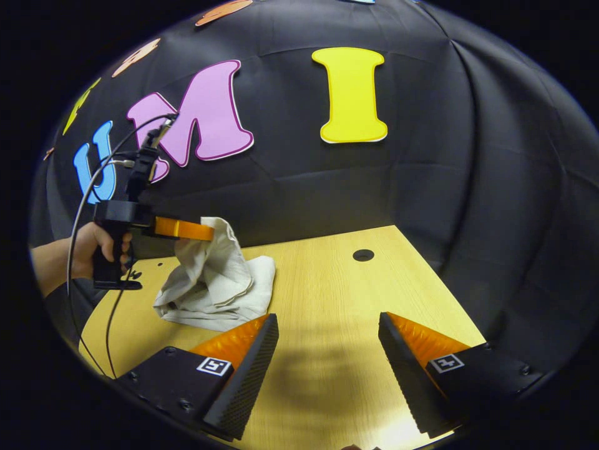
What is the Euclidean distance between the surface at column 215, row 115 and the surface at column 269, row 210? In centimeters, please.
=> about 32.1 centimeters
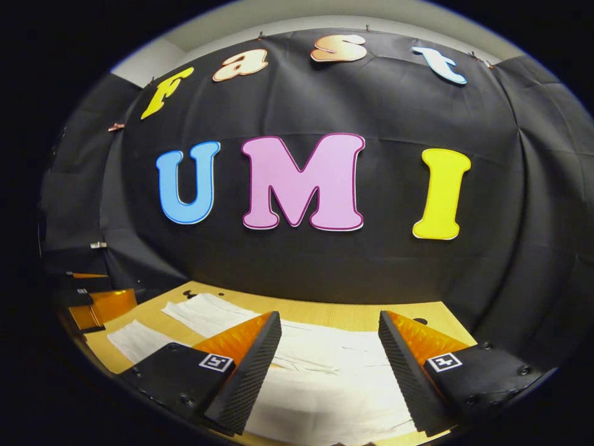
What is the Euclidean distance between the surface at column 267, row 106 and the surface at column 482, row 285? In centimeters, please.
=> about 107.7 centimeters
